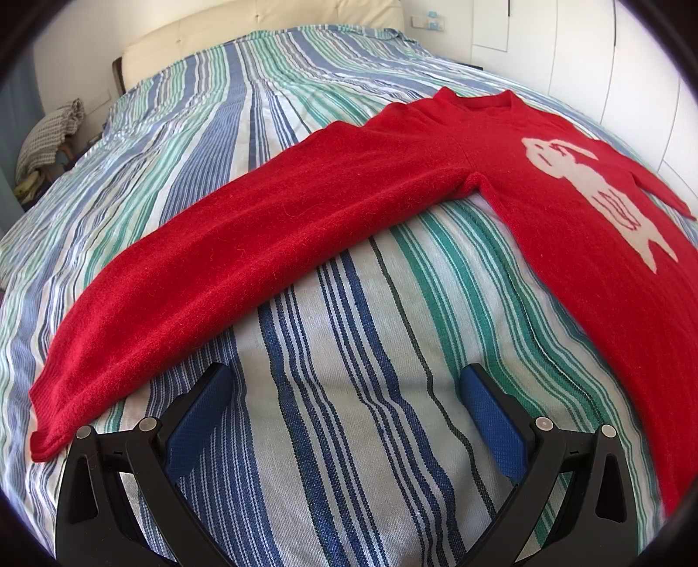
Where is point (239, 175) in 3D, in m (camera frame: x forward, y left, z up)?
(0.169, 0.075, 0.083)

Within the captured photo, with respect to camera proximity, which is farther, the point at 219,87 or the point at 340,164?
the point at 219,87

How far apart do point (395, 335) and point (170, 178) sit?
232 millimetres

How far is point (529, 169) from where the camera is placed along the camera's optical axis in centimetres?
16.0

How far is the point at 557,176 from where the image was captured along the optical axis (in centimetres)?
15.7

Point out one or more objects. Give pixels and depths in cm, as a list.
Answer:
- blue-green striped bedspread (349, 436): 7.6 cm

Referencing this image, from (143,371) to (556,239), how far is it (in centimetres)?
21.3

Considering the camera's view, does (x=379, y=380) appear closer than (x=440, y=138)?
Yes

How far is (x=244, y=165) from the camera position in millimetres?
180

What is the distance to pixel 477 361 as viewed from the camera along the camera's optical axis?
0.089 metres

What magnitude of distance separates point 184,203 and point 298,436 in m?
0.168

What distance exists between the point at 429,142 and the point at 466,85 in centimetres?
44.4

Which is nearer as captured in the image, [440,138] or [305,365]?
[305,365]

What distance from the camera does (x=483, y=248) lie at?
11.8 cm

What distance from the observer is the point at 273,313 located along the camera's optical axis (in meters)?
0.103

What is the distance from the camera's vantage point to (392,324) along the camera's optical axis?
0.326ft

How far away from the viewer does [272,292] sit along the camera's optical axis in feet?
0.338

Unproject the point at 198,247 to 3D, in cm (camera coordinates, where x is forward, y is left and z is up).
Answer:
(10.9, 6.8, 2.1)
